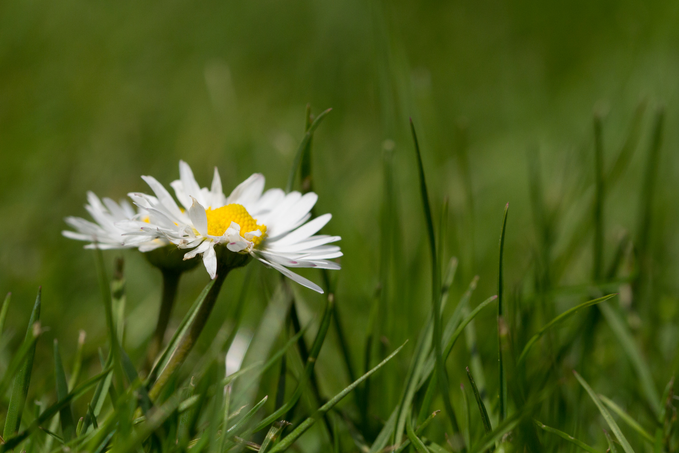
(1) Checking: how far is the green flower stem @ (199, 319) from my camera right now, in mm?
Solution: 72 mm
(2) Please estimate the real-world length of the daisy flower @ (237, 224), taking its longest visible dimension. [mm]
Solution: 24 mm
